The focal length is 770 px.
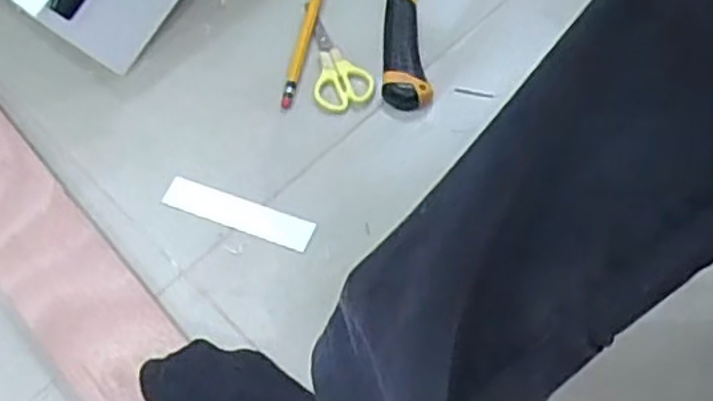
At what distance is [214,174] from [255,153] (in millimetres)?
39

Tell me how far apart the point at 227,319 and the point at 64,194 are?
0.180m

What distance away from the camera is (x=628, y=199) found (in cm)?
33.9

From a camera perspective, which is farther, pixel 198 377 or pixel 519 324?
pixel 198 377

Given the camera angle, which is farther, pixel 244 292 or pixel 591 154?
pixel 244 292

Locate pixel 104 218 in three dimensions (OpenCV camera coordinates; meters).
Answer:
(-0.205, 0.015, 0.628)

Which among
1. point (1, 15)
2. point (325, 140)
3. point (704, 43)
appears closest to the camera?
point (704, 43)

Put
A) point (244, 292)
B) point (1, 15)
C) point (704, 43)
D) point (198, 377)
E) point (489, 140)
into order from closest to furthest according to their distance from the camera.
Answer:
point (704, 43), point (489, 140), point (198, 377), point (244, 292), point (1, 15)

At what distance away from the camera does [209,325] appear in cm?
57.6

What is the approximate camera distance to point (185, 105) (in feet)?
2.259

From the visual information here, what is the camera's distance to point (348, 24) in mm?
723

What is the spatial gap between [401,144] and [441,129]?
3.5 cm

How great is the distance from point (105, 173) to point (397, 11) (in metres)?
0.294

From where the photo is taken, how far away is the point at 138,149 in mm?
660

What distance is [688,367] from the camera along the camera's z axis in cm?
55.4

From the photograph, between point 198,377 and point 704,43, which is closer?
point 704,43

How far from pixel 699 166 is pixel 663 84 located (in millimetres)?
38

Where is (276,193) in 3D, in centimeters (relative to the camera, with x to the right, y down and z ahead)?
(-6.5, -0.6, 63.1)

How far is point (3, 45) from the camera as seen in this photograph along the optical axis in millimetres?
707

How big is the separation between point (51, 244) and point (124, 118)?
0.132 meters

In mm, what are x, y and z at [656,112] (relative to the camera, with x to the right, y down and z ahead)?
(128, -37, 330)

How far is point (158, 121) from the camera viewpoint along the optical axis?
675 mm

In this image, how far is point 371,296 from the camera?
409 mm
